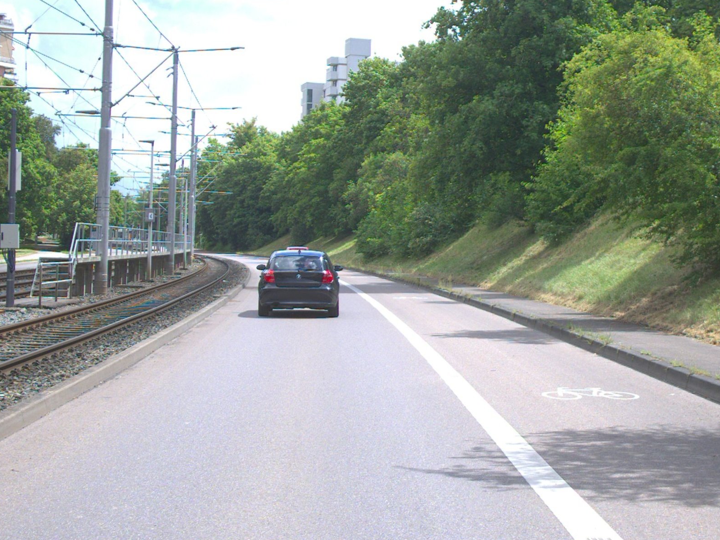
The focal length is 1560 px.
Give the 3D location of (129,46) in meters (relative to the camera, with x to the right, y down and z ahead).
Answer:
(-6.66, -6.42, 45.05)

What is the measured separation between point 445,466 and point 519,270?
133 feet

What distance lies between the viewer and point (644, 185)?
88.7ft

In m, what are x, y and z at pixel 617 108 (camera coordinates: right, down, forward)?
(4.48, -2.78, 27.05)

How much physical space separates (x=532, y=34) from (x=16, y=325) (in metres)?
34.4

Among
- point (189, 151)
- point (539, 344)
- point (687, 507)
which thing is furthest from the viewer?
point (189, 151)

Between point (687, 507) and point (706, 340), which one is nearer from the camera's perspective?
point (687, 507)

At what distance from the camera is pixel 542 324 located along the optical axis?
96.9ft

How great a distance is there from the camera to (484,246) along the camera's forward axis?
68840mm

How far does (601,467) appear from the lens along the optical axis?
1101 cm

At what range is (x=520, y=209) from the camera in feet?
229

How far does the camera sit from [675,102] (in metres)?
26.0

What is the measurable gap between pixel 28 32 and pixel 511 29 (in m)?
20.0

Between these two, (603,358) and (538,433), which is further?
(603,358)

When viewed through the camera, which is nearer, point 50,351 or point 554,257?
point 50,351

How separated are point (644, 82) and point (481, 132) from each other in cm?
3004

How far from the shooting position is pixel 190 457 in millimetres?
11263

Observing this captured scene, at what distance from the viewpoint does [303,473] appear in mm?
10598

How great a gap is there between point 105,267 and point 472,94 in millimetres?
20502

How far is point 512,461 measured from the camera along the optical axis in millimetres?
11301

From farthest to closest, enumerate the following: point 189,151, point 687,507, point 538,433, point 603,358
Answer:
point 189,151
point 603,358
point 538,433
point 687,507

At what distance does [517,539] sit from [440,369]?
1134 cm

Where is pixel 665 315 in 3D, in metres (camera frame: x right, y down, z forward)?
(5.46, 0.79, 27.76)
